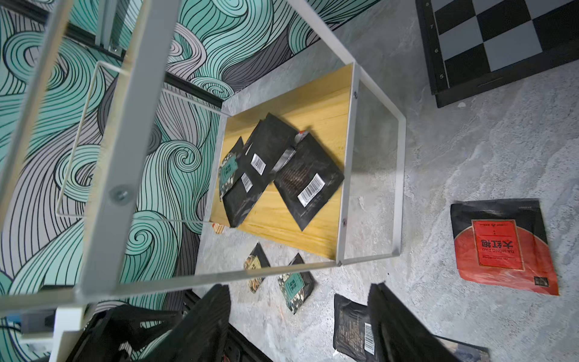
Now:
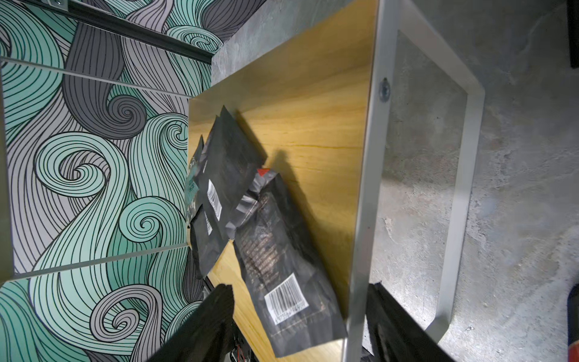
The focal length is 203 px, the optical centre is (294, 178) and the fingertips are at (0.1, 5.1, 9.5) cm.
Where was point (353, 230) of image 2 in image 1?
[343, 144]
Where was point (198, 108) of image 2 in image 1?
[237, 121]
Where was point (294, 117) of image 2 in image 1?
[316, 109]
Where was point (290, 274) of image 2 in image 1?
[315, 174]
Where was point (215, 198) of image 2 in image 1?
[259, 163]
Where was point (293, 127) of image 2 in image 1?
[314, 114]
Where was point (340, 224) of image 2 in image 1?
[339, 144]
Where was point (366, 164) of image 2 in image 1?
[348, 118]
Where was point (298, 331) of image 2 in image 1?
[317, 201]
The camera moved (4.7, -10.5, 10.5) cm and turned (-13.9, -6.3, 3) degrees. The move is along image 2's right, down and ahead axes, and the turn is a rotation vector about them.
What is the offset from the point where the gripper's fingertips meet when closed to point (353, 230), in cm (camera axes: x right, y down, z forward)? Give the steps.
Same point in image 1: (343, 144)
Lens distortion: small
Corrected for the turn = (343, 144) rotated by (13.9, 6.3, -3) degrees = (369, 84)
Parallax in y = 84 − 230 = -146 px
Pixels from centre = 84 − 178 = -94 px
Depth = (focal length × move down − pixels from centre × move ahead) / parallax = (203 × (-10.5) − (-94) × 10.5) / (-146) = (-2131.5 − (-987)) / (-146) = -1144.5 / (-146) = 7.8 cm
Right of the camera ≈ 2.3 cm
Down from the camera ≈ 1.8 cm
Offset = (right, down, depth) − fingertips = (2.3, 1.8, 7.8) − (0.1, 5.1, 9.5) = (2.2, -3.3, -1.7) cm
Would the fingertips close on that exact spot? no
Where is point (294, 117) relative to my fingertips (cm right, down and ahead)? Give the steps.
Same point in image 1: (316, 109)
Lens distortion: small, but non-square pixels can throw off triangulation
Depth by eye ≈ 11.2 cm
Right of the camera ≈ 0.0 cm
Down from the camera ≈ -3.1 cm
Offset = (right, down, depth) − fingertips = (0.0, -3.1, 11.2) − (0.1, 5.1, 9.5) = (-0.1, -8.2, 1.7) cm
Would the fingertips close on that exact spot? no
